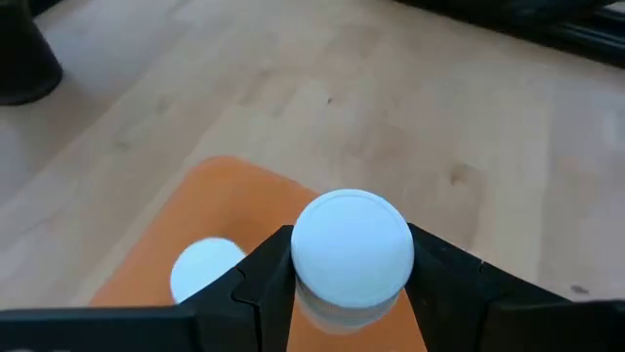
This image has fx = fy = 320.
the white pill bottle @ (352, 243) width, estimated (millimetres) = 33
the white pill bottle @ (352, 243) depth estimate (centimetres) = 8.8
